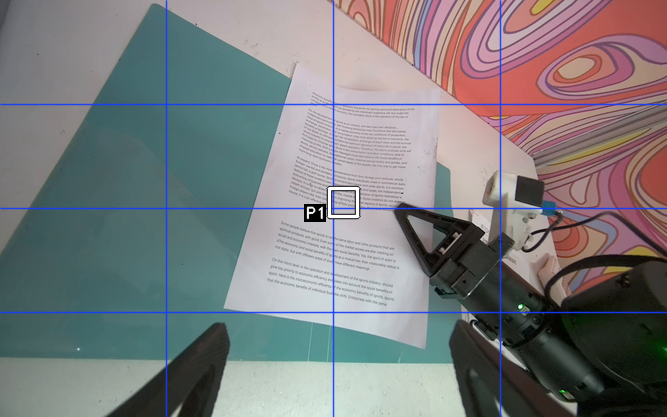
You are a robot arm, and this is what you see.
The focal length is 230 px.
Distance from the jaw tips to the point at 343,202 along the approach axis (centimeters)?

around 21.1 centimeters

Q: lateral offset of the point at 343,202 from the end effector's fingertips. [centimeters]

1.4 centimeters to the right

